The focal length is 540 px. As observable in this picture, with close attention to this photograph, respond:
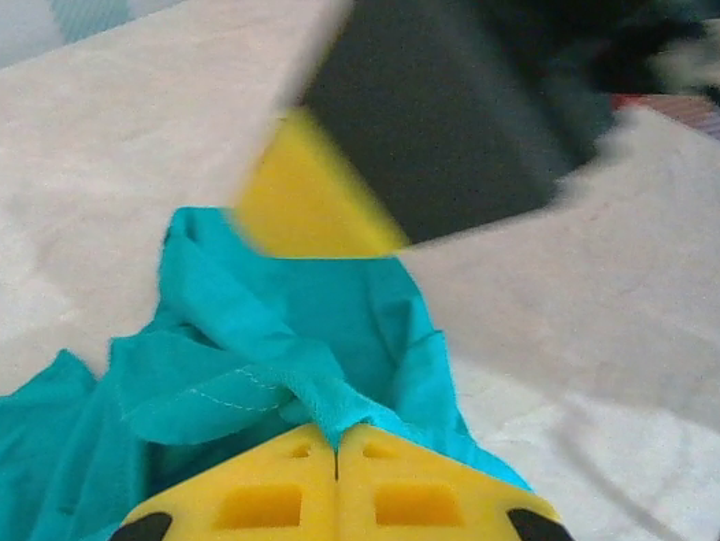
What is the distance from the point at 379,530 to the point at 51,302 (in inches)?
14.87

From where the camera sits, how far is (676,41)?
0.332 ft

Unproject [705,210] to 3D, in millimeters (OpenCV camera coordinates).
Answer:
(298, -52, 474)

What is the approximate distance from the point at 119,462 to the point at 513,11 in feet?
0.93

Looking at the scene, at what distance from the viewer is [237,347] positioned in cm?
32.0

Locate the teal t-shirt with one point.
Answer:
(273,359)

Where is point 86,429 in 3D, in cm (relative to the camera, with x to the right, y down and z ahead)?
(-14.7, 8.5, 28.3)

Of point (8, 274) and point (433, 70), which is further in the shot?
point (8, 274)

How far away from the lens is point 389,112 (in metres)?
0.09

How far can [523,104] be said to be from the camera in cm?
9.7

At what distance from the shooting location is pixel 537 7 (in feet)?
0.31

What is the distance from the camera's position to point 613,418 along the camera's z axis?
1.151 ft

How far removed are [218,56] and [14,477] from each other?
0.45 meters

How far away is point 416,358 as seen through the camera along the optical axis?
1.070ft

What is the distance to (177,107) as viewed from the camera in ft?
1.67

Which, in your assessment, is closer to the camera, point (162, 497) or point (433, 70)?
point (162, 497)

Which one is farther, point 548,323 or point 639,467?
point 548,323

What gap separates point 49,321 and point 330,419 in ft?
1.13
